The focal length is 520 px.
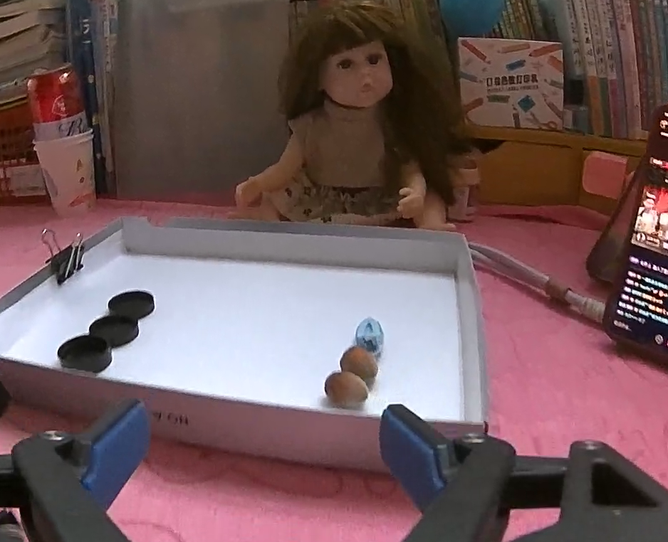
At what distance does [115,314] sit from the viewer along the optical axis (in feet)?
1.147

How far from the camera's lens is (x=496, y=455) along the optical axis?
8.8 cm

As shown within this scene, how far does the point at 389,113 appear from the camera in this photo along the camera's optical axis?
1.620ft

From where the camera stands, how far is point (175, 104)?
0.605 m

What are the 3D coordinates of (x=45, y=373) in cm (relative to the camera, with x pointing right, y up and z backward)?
(-14.8, -5.3, -24.2)

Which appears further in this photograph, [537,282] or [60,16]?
[60,16]

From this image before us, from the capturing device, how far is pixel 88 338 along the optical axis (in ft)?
1.012

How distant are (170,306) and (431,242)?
208mm

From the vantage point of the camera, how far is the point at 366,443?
0.732ft

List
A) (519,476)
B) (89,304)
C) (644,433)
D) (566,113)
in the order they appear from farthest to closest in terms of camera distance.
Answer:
(566,113) → (89,304) → (644,433) → (519,476)

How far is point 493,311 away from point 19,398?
31.8 centimetres

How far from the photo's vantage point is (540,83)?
20.65 inches

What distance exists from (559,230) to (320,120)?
0.271 m

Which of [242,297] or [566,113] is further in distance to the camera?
[566,113]

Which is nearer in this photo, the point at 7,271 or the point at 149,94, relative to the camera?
the point at 7,271

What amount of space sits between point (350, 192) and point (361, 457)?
33.9 centimetres

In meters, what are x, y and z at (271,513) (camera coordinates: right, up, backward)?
(-0.025, -0.105, -0.211)

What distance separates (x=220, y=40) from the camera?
0.575 meters

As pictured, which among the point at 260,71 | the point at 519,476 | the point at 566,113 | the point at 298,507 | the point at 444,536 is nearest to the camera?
the point at 444,536

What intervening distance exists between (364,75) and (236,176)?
8.29 inches

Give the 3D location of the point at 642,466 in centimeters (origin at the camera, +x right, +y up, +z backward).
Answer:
(16.0, -9.7, -22.5)

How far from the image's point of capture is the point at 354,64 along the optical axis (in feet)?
1.527

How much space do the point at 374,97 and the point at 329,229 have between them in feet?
0.469
